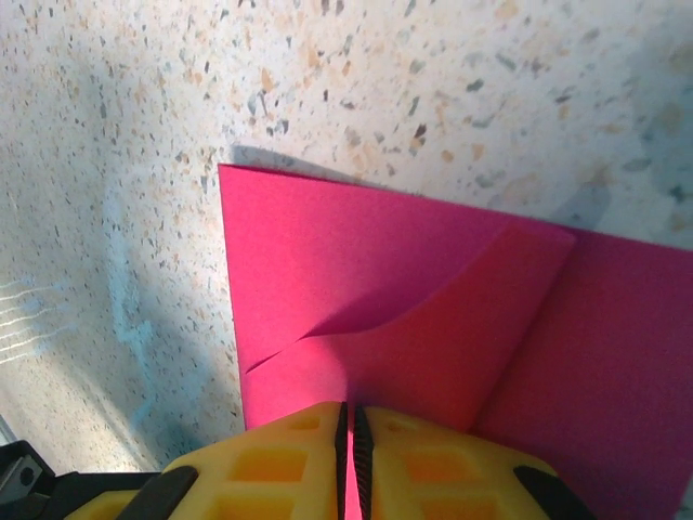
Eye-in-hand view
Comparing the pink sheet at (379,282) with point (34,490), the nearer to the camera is the pink sheet at (379,282).
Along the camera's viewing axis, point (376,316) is 8.1cm out.
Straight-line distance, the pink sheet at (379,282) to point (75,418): 27.0cm.
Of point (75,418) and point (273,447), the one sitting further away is point (75,418).
